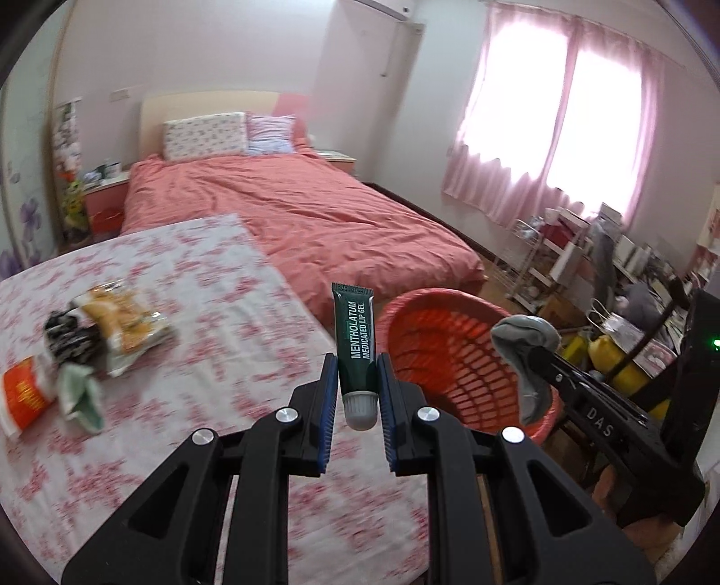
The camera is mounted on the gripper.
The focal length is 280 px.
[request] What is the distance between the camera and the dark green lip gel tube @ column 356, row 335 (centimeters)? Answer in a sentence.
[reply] The dark green lip gel tube @ column 356, row 335 sits 12.3 cm from the camera.
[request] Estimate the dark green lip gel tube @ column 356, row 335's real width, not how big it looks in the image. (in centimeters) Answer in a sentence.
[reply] The physical width of the dark green lip gel tube @ column 356, row 335 comes out to 1.7 cm.
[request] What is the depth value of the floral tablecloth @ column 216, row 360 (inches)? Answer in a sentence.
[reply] The floral tablecloth @ column 216, row 360 is at a depth of 9.3 in.
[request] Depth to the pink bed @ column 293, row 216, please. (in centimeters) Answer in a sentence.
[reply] Measured from the camera, the pink bed @ column 293, row 216 is 113.6 cm away.
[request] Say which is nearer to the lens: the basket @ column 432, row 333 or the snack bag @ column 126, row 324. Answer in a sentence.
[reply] The nearer to the camera, of the basket @ column 432, row 333 and the snack bag @ column 126, row 324, is the snack bag.
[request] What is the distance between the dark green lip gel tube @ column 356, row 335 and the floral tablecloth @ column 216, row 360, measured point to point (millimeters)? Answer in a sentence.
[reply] The real-world distance between the dark green lip gel tube @ column 356, row 335 and the floral tablecloth @ column 216, row 360 is approximately 182 mm.
